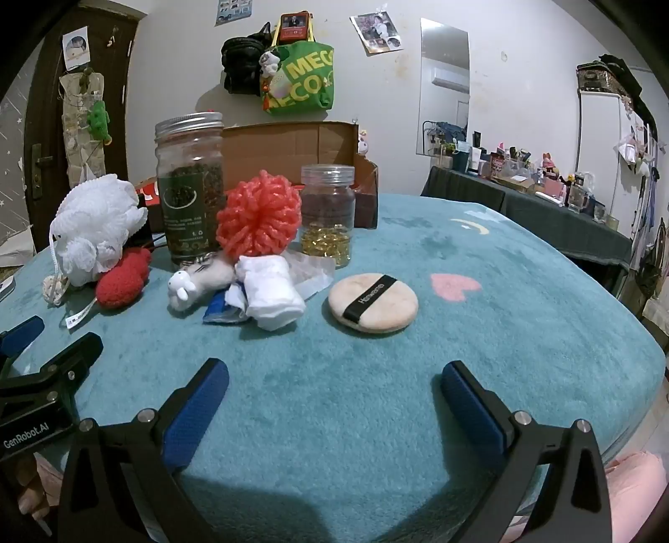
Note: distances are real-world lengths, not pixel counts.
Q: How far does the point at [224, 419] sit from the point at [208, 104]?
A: 1509 mm.
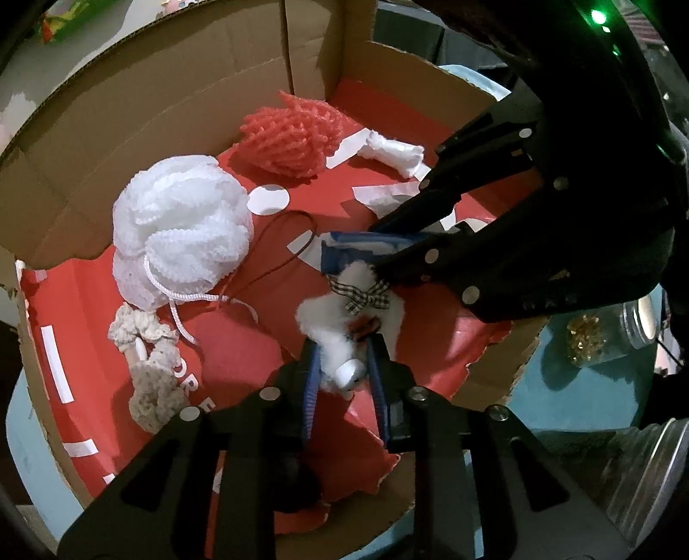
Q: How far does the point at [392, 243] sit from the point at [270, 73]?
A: 179 mm.
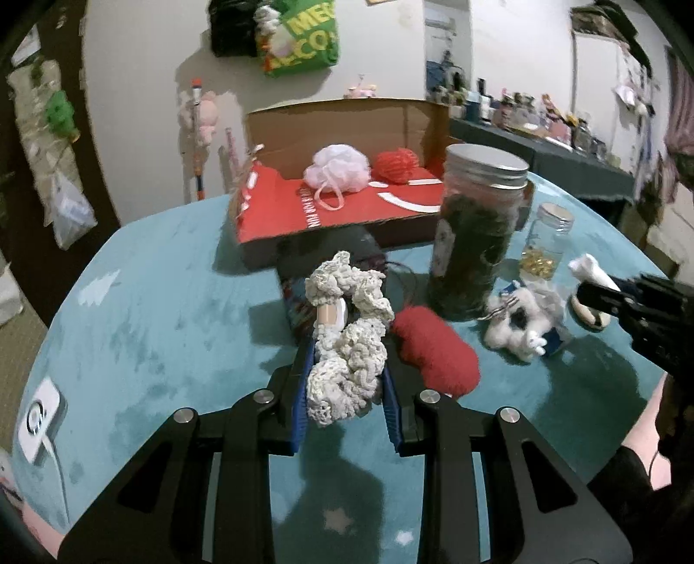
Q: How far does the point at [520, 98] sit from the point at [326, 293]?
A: 1678 mm.
